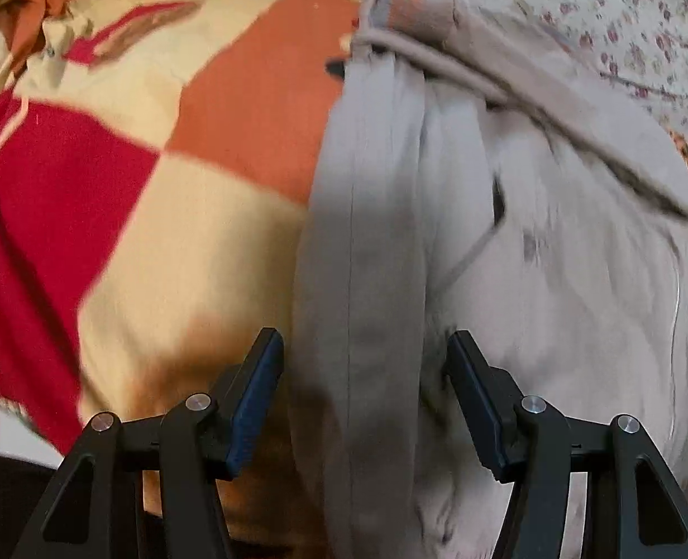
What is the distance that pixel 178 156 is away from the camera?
0.152 m

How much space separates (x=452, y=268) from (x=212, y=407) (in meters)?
0.099

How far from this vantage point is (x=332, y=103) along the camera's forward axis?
0.599 feet

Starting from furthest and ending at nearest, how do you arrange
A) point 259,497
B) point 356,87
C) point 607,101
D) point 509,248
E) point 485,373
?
point 607,101 → point 356,87 → point 509,248 → point 259,497 → point 485,373

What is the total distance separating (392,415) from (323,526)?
0.061m

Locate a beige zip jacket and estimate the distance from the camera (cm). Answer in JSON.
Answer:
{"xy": [563, 253], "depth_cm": 15.8}

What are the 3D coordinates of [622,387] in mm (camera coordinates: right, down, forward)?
(135, 57, 123)

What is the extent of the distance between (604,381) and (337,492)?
0.428 ft

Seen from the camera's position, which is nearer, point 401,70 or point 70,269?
point 70,269

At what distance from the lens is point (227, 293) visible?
136mm

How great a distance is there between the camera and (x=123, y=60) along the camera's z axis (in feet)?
0.530

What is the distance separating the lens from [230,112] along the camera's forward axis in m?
0.165

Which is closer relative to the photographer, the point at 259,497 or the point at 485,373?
the point at 485,373

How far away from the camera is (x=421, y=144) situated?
0.493 ft

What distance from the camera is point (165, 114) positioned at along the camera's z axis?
0.513 feet

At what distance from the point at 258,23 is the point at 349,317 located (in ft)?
0.834

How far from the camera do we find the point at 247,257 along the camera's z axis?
0.142 m

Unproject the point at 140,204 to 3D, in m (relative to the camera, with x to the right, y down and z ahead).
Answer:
(-0.098, -0.034, 0.141)
